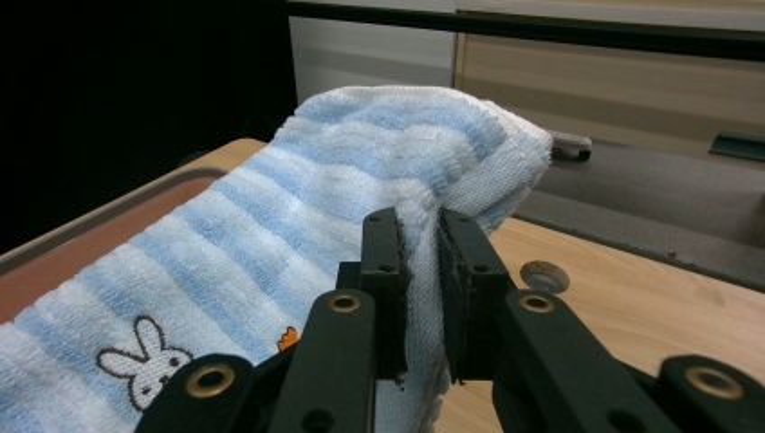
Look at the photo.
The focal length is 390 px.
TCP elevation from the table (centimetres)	22.3
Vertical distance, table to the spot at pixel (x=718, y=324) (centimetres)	0.0
